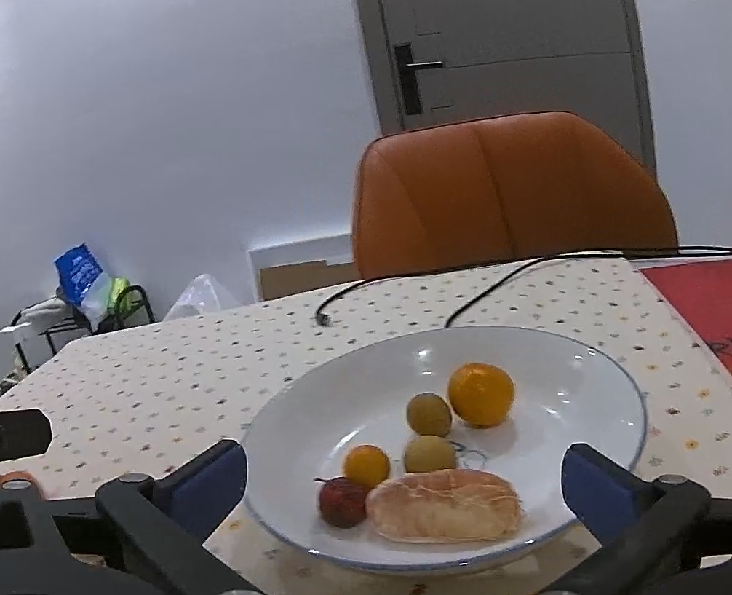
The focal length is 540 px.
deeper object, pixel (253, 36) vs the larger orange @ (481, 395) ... pixel (253, 36)
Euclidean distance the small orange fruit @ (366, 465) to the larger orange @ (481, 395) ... 0.07 m
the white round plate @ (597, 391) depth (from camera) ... 0.27 m
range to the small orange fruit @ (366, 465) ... 0.26 m
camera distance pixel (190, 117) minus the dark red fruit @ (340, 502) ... 1.50 m
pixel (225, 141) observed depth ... 1.75 m
